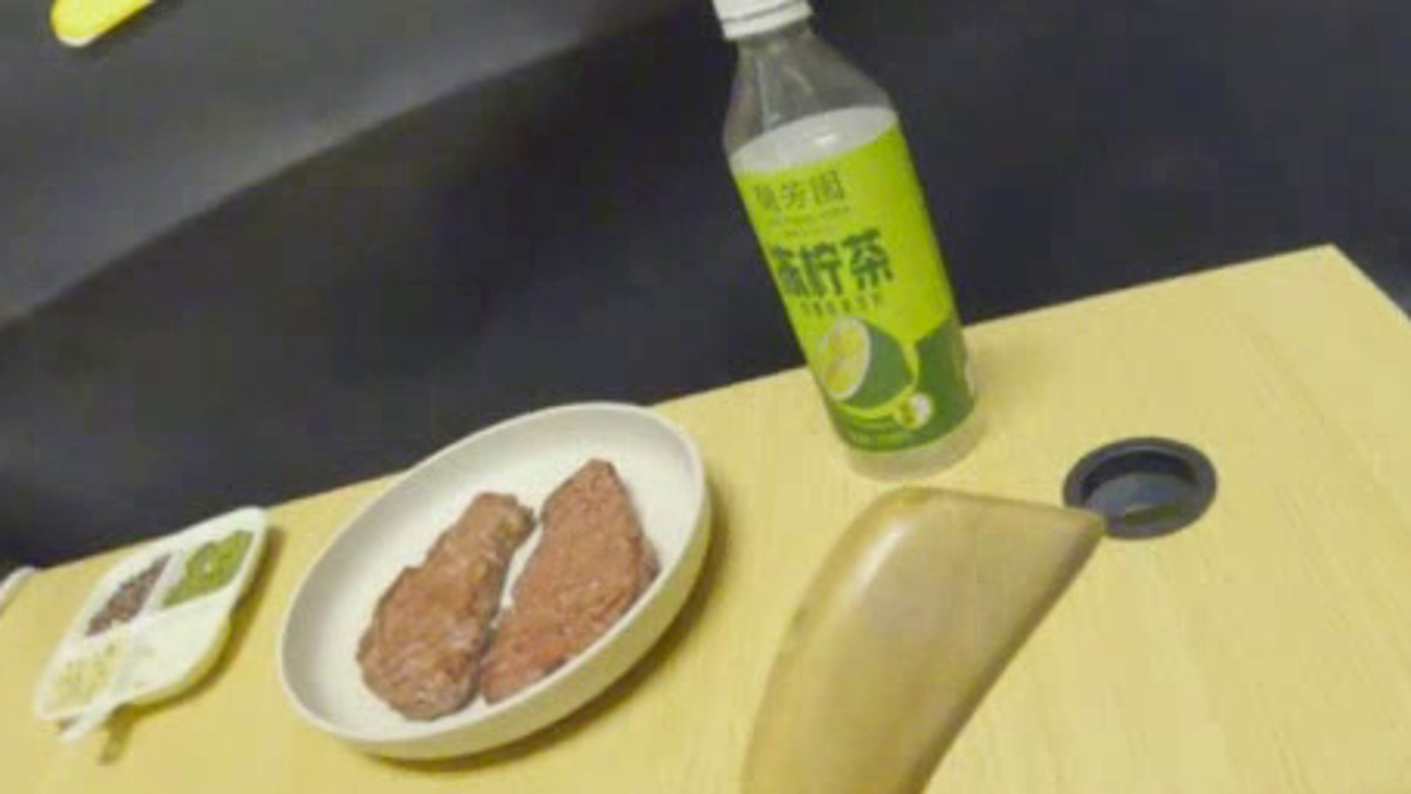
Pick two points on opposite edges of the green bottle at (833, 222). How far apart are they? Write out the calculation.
Real size ≈ 5.8 cm
Opposite edges: (760, 246), (919, 196)
Size in pixels = √((919 - 760)² + (246 - 196)²) = 167 px
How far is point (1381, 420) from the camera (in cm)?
31.5
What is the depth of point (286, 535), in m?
0.529
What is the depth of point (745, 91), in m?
0.315
